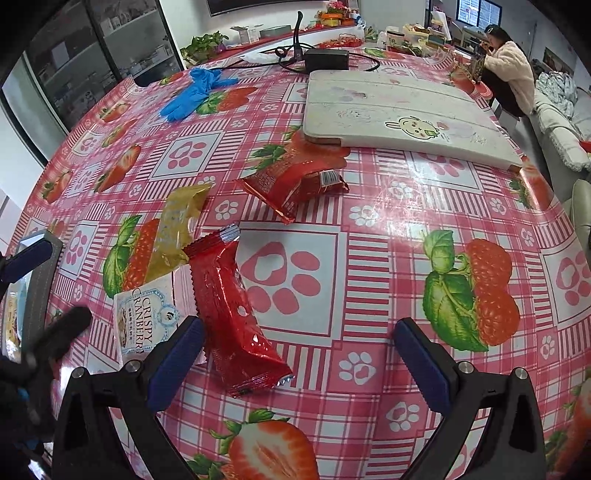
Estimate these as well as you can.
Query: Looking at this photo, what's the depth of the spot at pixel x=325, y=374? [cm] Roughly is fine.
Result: 11
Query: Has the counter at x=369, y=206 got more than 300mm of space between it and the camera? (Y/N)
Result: N
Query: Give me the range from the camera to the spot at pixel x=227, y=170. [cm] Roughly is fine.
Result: 18
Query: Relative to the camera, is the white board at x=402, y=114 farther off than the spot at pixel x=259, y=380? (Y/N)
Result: Y
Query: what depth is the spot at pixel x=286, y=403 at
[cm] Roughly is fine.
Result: 10
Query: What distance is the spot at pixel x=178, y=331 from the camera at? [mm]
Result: 89
